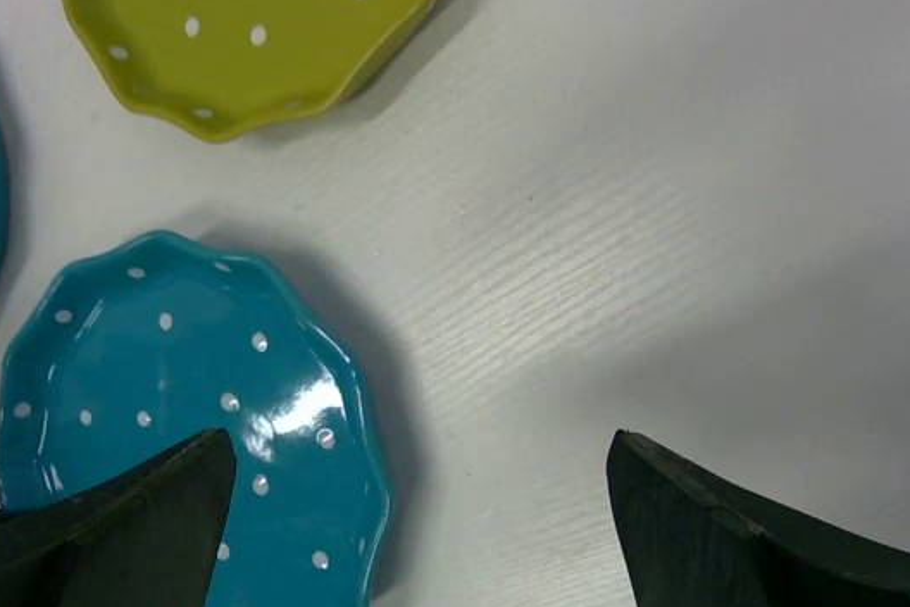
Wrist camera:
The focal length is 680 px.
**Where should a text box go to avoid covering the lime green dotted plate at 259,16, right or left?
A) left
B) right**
B) right

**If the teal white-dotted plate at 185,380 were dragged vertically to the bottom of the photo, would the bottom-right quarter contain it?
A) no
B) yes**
A) no

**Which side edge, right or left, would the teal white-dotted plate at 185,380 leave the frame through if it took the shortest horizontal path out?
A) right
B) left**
B) left

